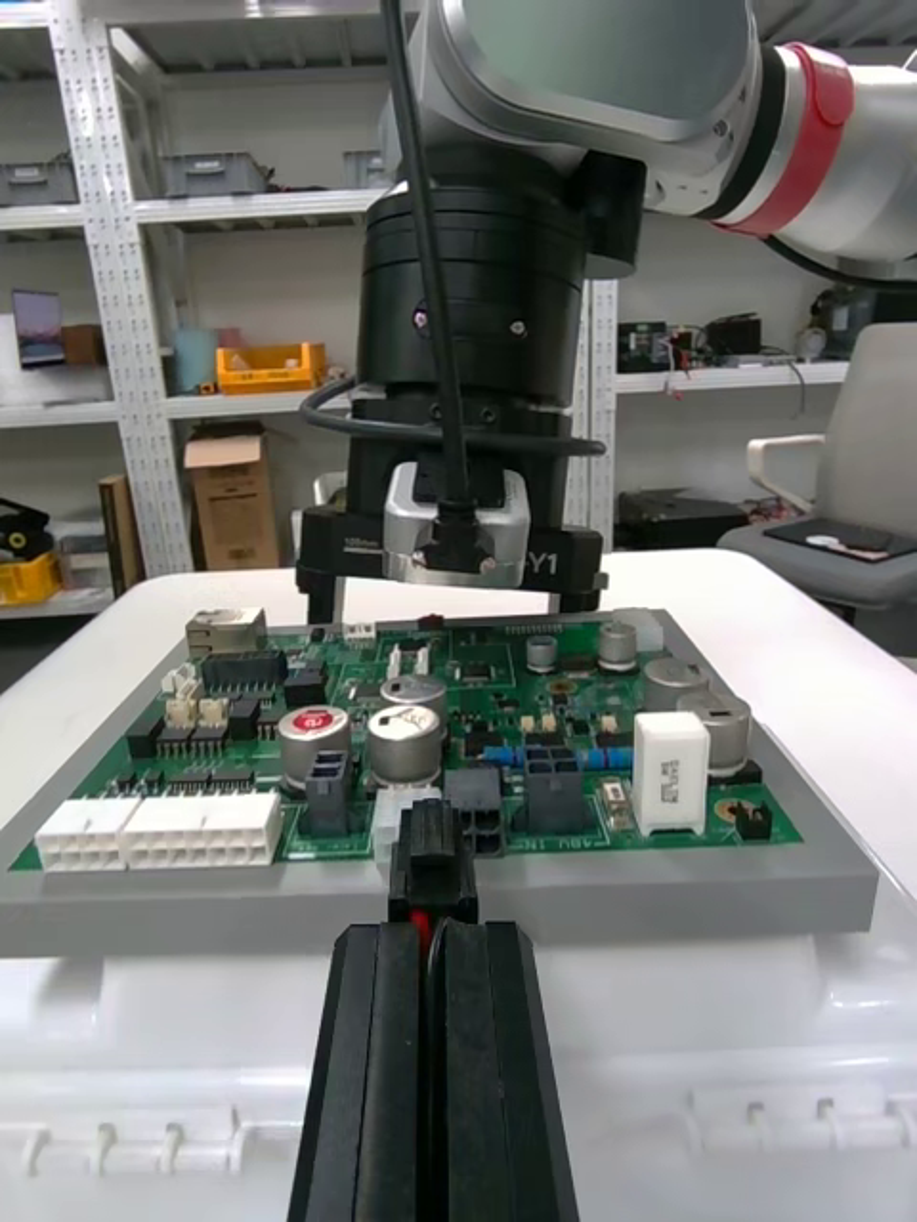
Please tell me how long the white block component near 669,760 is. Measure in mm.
Around 25 millimetres.
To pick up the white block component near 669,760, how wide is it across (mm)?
Around 15 millimetres.
